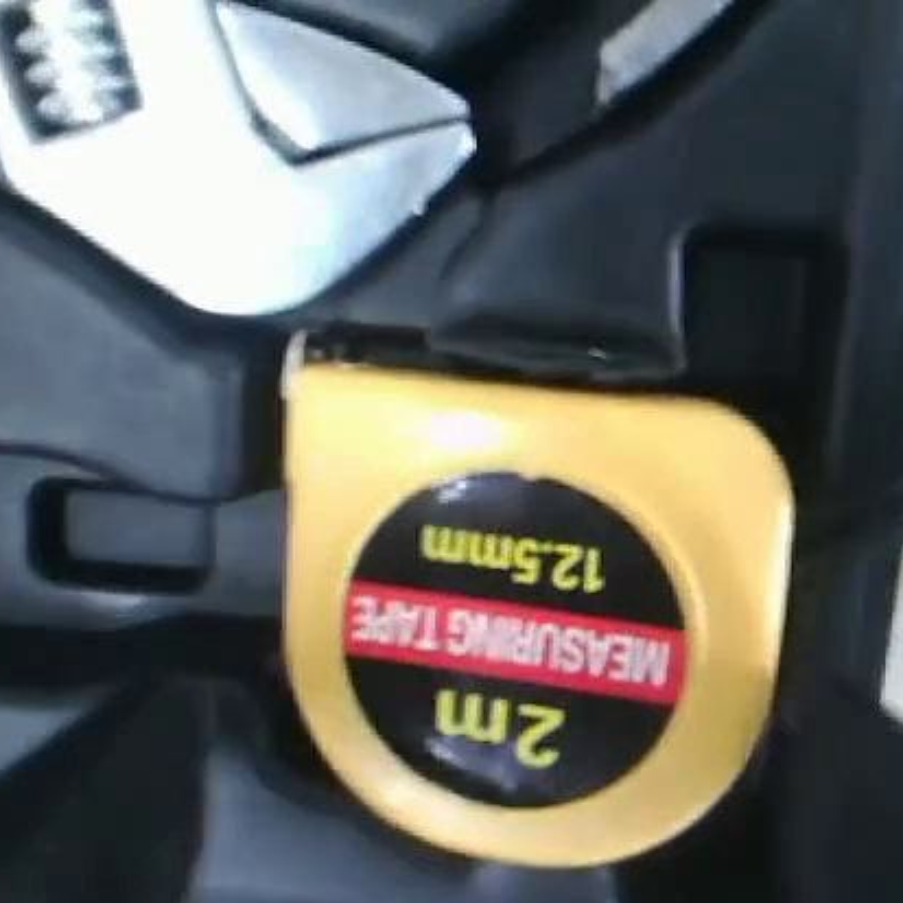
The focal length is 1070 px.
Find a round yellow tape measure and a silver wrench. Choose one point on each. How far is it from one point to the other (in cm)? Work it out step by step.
Round yellow tape measure: at (534, 622), depth: about 12.7 cm
Silver wrench: at (248, 130), depth: about 12.3 cm
Offset across the image: about 6.5 cm
Depth offset = 12.7 - 12.3 = 0.4 cm
Total distance = sqrt(offset across the image^2 + depth offset^2) = sqrt(6.5^2 + 0.4^2) = 6.5 cm
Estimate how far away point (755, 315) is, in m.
0.128
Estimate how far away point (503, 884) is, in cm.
13.2
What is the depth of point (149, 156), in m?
0.125
